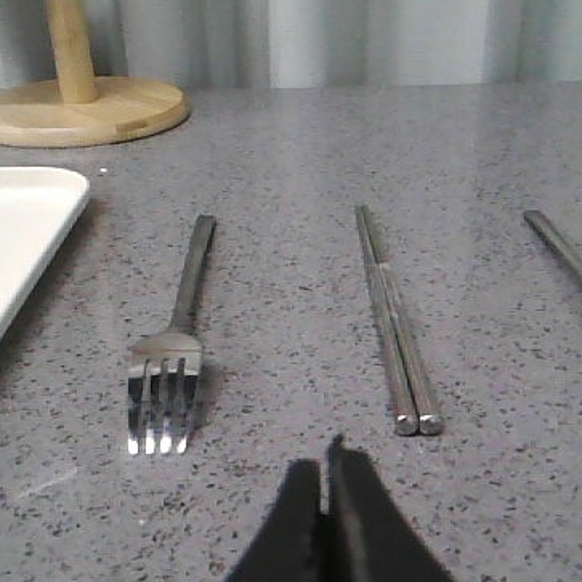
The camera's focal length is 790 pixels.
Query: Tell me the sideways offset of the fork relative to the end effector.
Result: Left by 54 mm
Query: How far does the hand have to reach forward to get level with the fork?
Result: ~142 mm
